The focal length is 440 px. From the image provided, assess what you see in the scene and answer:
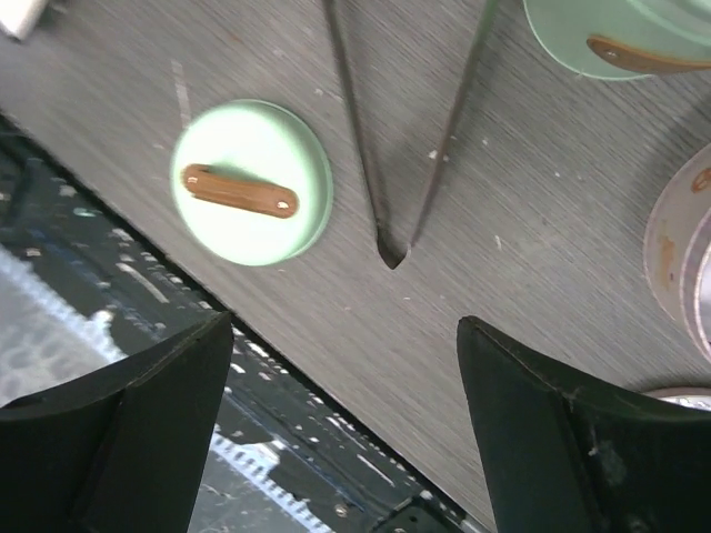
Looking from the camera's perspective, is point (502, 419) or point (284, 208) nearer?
point (502, 419)

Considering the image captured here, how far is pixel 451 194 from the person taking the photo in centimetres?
26.8

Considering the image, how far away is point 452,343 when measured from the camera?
0.302 m

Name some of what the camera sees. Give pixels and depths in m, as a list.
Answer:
- counter [533, 222]: 0.260 m
- green lid [253, 183]: 0.270 m

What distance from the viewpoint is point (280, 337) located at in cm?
34.1

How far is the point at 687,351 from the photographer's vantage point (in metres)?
0.261

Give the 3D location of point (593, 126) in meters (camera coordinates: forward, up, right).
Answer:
(0.234, 0.079, 0.132)

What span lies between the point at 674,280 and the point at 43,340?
499 mm

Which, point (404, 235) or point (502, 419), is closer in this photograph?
point (502, 419)

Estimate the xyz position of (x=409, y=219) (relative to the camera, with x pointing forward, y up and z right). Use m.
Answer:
(0.280, 0.033, 0.038)

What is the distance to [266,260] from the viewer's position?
29.3cm

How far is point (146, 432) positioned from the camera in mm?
85

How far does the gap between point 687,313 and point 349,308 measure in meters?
0.195

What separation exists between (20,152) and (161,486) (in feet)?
1.203

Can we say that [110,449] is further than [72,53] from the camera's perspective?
No

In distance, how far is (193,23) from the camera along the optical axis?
27.4 cm

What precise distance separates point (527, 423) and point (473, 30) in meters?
0.218

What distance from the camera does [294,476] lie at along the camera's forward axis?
386 mm
